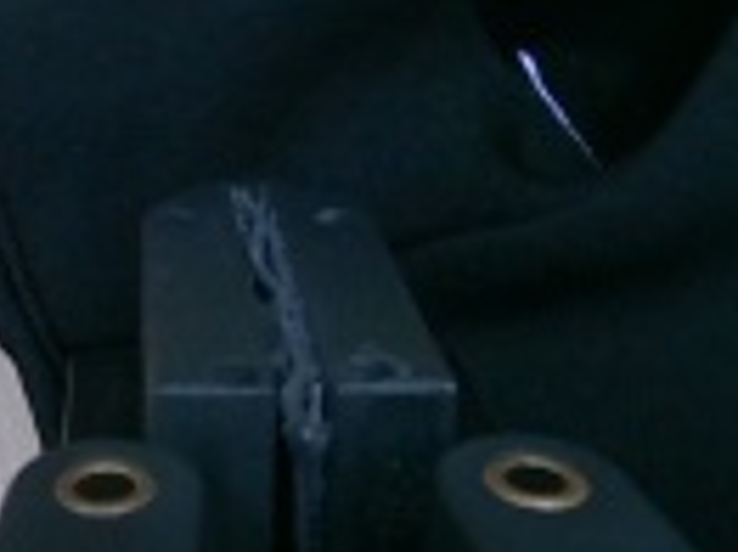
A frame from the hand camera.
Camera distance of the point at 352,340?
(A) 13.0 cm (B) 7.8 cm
(B) 7.8 cm
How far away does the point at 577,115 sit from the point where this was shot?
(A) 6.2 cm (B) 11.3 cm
(B) 11.3 cm
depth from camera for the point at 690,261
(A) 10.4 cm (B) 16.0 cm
(A) 10.4 cm
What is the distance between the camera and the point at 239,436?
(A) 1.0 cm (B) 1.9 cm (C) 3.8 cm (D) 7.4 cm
(D) 7.4 cm
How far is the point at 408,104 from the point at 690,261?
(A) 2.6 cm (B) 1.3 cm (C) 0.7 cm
(A) 2.6 cm
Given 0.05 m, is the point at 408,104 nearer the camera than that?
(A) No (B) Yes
(A) No
